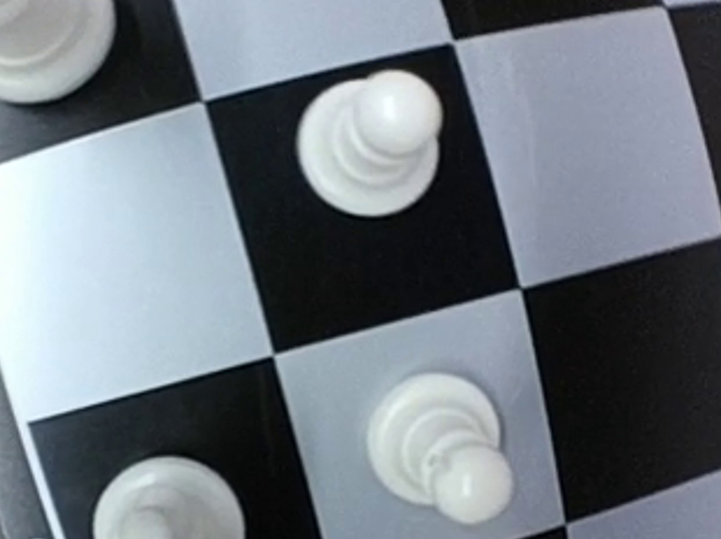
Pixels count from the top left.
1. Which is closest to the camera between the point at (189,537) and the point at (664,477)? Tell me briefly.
That would be the point at (189,537).
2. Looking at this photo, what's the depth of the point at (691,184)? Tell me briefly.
The point at (691,184) sits about 10.2 cm away.
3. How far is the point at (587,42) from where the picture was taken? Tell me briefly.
I'd say 10.0 cm.
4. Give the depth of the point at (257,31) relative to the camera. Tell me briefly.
Roughly 9.4 cm.
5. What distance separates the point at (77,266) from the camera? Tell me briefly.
Roughly 9.1 cm.
